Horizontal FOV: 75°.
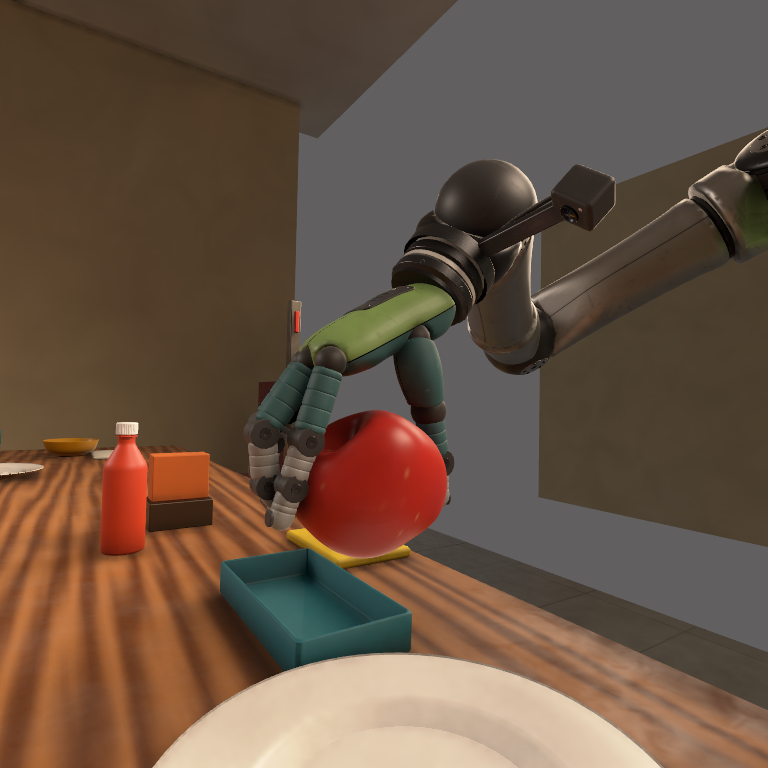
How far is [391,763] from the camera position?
0.298 m

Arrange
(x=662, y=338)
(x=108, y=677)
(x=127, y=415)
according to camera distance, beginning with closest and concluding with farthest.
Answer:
(x=108, y=677)
(x=127, y=415)
(x=662, y=338)

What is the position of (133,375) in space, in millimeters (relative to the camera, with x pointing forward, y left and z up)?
(2873, 1431, 49)

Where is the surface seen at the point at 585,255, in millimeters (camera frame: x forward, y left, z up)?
(4856, -1945, 1241)

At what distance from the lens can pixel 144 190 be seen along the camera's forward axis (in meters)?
2.918

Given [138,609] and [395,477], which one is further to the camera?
[138,609]

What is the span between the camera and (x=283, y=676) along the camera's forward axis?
362mm

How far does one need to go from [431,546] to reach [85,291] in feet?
8.535

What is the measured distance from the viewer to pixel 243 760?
0.282 meters

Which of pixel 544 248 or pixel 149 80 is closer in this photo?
pixel 149 80

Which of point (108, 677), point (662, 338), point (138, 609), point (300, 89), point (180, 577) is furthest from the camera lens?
point (662, 338)

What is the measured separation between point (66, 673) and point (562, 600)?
2.542 m

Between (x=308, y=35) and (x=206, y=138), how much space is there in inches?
33.74

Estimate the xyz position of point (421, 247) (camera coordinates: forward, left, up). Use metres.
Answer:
(0.329, -0.025, 0.089)

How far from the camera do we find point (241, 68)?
309.7 centimetres

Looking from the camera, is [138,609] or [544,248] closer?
[138,609]

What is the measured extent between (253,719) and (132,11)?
3429 millimetres

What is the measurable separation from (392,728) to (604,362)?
4791 mm

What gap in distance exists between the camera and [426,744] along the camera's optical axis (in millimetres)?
315

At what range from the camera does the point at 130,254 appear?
2.874m

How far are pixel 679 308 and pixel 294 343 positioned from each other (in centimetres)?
412.1

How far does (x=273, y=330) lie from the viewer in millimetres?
3330

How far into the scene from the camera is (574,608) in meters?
2.408
